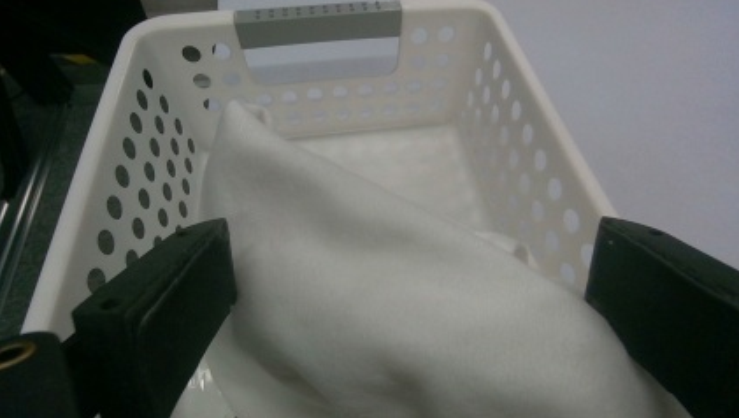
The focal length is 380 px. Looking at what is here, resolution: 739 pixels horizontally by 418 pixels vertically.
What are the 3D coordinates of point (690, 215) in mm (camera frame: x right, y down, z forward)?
(185, 4, 217)

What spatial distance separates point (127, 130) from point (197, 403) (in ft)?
0.372

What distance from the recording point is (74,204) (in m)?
0.118

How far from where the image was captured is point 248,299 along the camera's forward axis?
0.090 metres

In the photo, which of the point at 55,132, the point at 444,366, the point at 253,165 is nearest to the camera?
the point at 444,366

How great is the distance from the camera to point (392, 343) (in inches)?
2.88

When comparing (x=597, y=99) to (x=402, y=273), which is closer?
(x=402, y=273)

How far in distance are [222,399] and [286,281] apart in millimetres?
104

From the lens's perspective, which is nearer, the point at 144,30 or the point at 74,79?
the point at 144,30

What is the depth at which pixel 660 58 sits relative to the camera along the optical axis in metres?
0.291

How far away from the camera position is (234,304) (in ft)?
0.301

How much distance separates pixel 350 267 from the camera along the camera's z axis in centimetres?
8.4

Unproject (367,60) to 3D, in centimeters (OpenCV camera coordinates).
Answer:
(-0.1, -10.8, 27.6)

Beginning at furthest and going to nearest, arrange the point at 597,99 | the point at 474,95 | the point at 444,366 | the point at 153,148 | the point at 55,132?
the point at 55,132 → the point at 597,99 → the point at 474,95 → the point at 153,148 → the point at 444,366

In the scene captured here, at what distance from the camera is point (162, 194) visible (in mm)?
169

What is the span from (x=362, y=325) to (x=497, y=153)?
137mm

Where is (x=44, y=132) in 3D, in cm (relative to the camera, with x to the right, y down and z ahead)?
(-92.2, -21.7, 107.6)

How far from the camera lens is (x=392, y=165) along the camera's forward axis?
8.82 inches

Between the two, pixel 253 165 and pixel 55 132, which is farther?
pixel 55 132

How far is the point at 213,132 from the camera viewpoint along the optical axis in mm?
217

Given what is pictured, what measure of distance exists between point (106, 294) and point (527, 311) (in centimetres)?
7.4

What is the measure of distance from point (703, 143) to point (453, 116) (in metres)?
0.167
